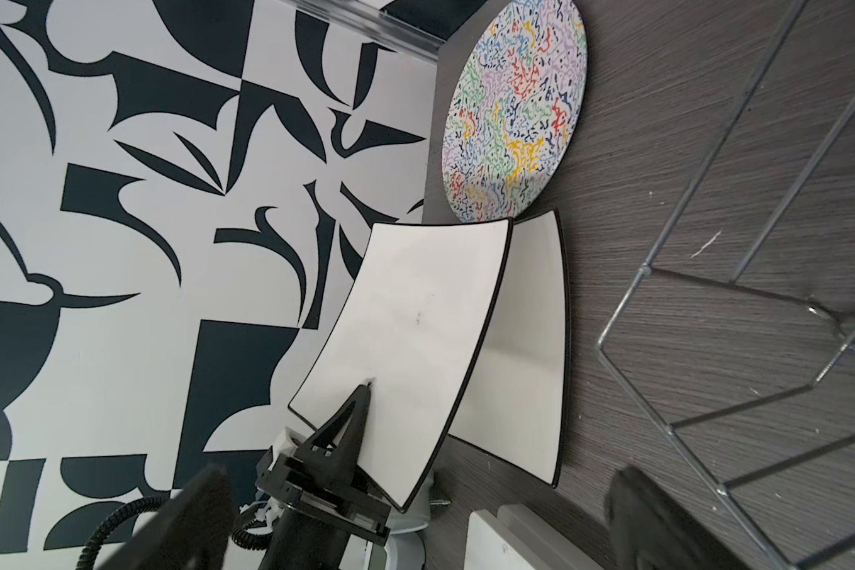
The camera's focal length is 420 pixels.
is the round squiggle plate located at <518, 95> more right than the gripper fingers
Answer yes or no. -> yes
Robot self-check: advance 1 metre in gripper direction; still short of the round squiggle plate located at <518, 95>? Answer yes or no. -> no
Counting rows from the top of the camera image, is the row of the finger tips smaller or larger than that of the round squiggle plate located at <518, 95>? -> larger
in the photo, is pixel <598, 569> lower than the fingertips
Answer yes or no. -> yes
